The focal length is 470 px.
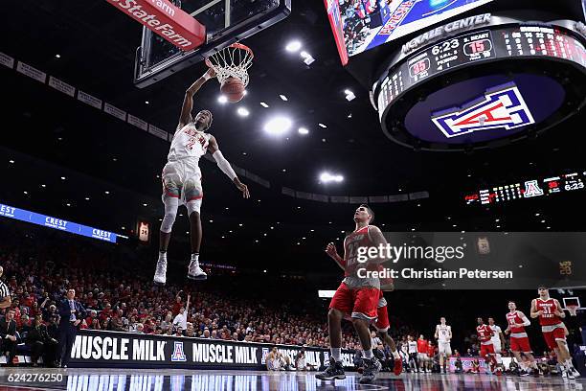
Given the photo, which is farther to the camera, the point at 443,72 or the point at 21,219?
the point at 21,219

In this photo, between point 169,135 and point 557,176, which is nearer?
point 169,135

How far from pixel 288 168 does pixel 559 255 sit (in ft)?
58.9

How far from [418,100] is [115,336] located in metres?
7.43

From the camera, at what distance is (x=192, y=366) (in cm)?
1098

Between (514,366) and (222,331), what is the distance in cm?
916

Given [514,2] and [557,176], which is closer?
[514,2]

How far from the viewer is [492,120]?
9539 mm

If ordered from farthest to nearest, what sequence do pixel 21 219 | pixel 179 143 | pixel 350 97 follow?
pixel 21 219 > pixel 350 97 > pixel 179 143

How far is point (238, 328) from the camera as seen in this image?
18812mm

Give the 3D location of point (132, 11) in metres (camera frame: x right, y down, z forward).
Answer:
(-1.59, -1.82, 4.64)

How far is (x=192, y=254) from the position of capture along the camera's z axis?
5.44m

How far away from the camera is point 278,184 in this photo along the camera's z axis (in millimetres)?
23688

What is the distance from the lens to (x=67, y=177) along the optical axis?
20.2 meters

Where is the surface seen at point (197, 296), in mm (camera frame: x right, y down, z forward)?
(-4694, 4977, 23156)

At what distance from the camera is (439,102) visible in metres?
9.12

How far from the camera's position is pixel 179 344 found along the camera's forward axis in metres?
10.7

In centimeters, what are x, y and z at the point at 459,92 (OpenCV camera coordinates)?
(315, -195, 891)

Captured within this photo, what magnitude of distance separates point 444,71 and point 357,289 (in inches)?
161

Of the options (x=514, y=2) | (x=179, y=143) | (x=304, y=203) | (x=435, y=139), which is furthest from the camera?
(x=304, y=203)

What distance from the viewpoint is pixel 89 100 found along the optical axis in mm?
14758

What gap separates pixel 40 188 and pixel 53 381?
19379 millimetres

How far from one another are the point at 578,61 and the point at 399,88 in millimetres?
2757
